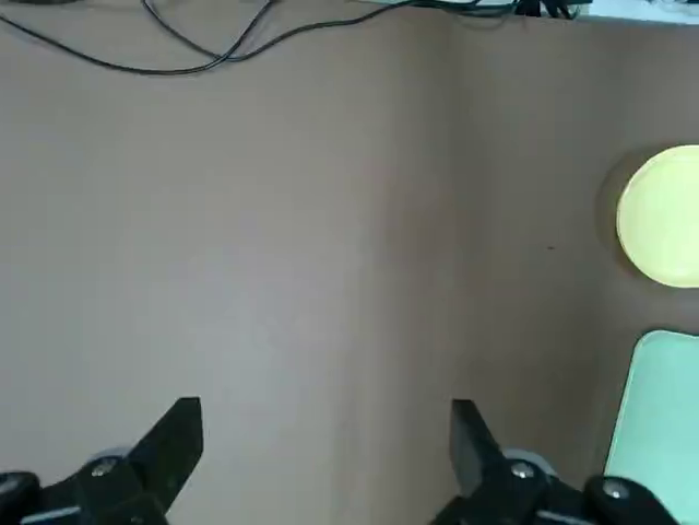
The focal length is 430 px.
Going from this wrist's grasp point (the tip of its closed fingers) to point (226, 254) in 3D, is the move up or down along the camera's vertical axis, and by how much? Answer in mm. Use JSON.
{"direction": "up", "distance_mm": 70}

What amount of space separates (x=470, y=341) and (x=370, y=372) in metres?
0.14

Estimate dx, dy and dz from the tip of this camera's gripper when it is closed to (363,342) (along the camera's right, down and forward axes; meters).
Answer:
(0.024, 0.050, 0.417)

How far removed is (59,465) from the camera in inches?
22.81

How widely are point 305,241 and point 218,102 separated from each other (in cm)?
21.4

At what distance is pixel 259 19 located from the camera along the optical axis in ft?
1.80

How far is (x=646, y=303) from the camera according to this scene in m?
0.57

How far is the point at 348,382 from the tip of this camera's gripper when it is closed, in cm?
43.3

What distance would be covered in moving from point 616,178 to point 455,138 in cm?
22.4

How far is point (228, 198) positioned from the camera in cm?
56.1

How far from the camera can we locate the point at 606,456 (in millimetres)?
586

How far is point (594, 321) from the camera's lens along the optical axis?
575mm

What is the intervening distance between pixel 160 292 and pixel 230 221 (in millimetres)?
136

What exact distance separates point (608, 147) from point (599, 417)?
36.9 centimetres

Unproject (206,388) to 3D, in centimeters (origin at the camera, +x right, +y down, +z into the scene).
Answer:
(-19.6, 16.3, 57.5)

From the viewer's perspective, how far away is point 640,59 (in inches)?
21.90

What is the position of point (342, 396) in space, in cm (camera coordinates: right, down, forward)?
(-1.2, 17.4, 57.7)

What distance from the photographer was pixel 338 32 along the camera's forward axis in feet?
1.81

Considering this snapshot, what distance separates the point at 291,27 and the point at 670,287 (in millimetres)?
617

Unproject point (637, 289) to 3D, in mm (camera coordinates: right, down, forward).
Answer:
(391, 28, 574)

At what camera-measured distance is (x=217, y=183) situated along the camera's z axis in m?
0.56

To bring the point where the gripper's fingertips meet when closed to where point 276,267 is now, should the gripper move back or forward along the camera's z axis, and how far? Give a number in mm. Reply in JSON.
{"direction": "forward", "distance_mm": 410}
